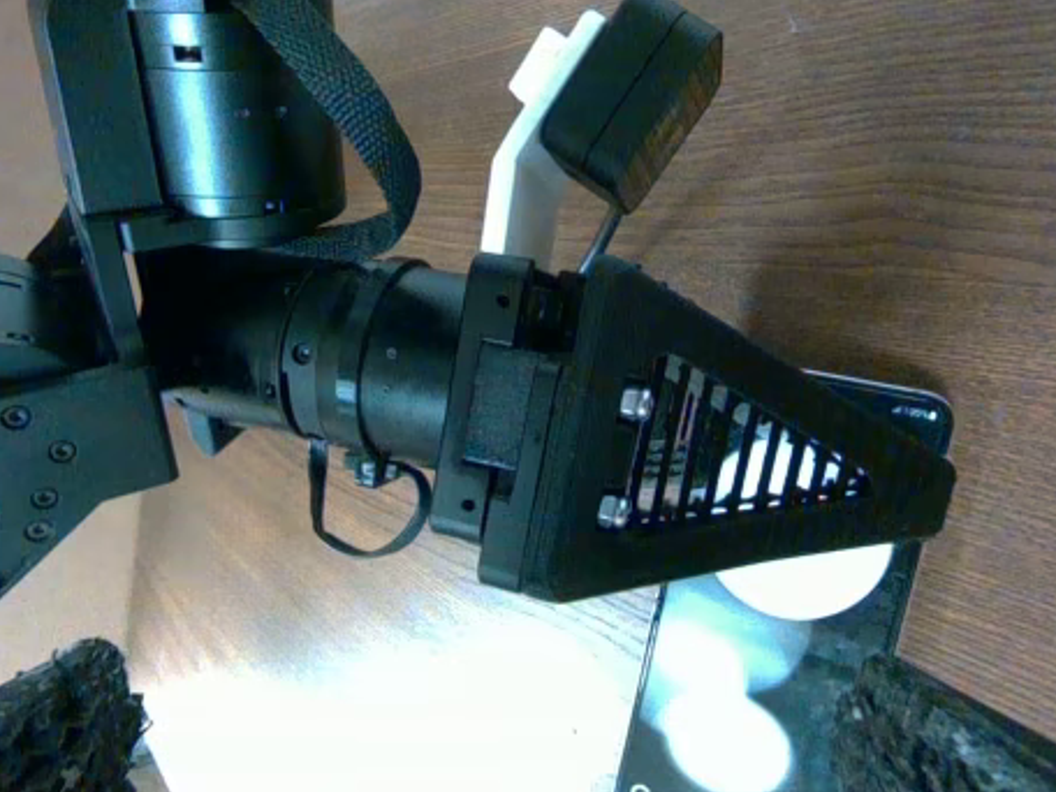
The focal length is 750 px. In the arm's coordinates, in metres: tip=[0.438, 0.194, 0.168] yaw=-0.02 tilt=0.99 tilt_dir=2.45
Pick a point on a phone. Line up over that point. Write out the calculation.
Phone: at (767, 631)
Spot straight below the gripper: (987, 587)
Gap right in the image: about -0.066 m
Gap up in the image: about -0.019 m
Image right, in the arm's axes = (cos(yaw), sin(yaw)) = (cos(-0.02), sin(-0.02)) = (1.000, -0.020)
Image up, in the arm's axes = (-sin(yaw), cos(yaw)) = (0.020, 1.000)
Move = gap right * image right + gap up * image up = -0.066 * (1.000, -0.020) + (-0.019) * (0.020, 1.000) = (-0.066, -0.018) m
Target = tip + move = (0.438, 0.194) + (-0.066, -0.018) = (0.372, 0.176) m
Length of the move = sqrt((-0.066)^2 + (-0.018)^2) = 0.068 m
Lined up to begin with (within 0.02 m)? 0.068 >= 0.02, so no
